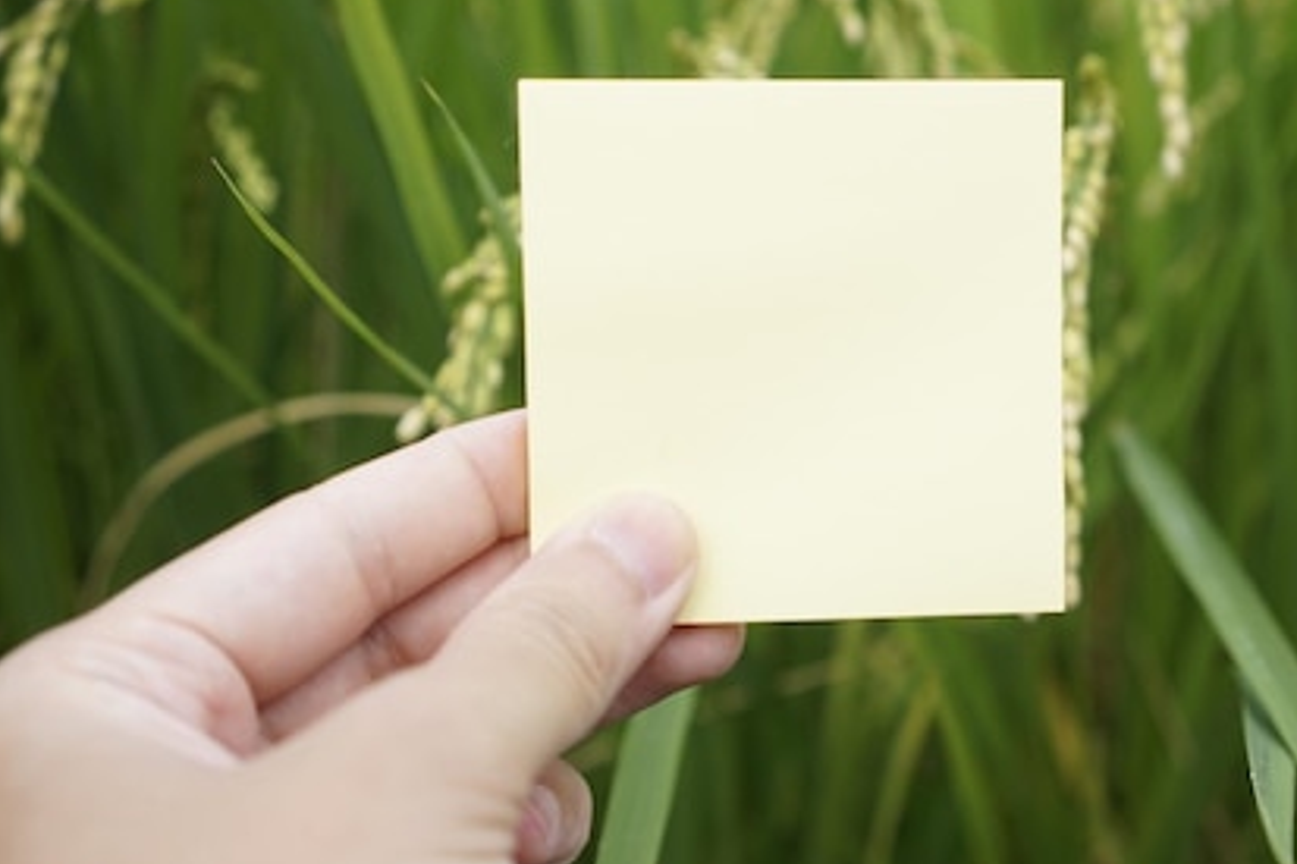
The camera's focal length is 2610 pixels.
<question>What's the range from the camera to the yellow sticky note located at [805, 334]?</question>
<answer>~0.385m</answer>
